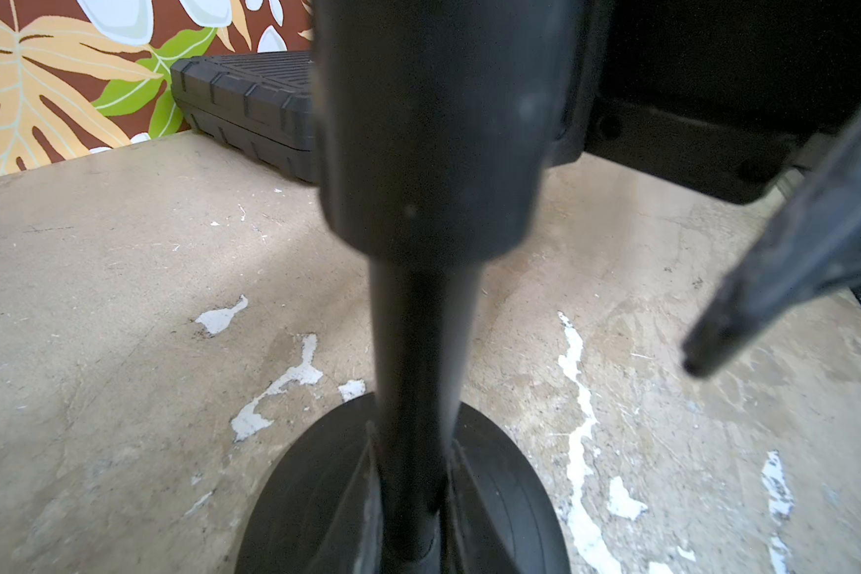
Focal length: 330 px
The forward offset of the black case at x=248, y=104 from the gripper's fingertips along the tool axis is 302 mm.
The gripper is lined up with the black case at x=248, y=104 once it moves 166 mm left and 80 mm up.
